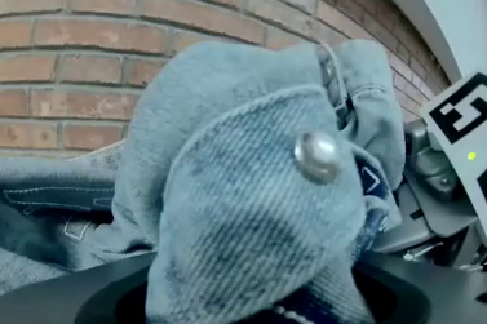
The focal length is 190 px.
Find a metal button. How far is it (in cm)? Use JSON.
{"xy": [315, 156], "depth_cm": 7.5}
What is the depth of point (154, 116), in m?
0.094
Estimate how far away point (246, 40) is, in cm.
34.1
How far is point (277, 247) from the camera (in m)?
0.066
